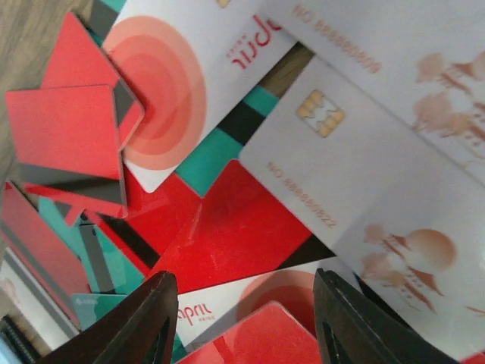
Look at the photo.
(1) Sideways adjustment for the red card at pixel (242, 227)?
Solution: Probably 1 millimetre to the left.
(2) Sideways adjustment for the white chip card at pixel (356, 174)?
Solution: Probably 30 millimetres to the right.
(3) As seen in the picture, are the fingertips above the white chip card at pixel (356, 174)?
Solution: No.
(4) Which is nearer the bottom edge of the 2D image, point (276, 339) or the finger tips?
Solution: Point (276, 339) is closer to the bottom edge than the finger tips.
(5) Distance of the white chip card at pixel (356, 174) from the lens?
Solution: 80 millimetres or so.
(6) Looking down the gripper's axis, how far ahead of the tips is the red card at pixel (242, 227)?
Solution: 14 millimetres in the pointing direction.
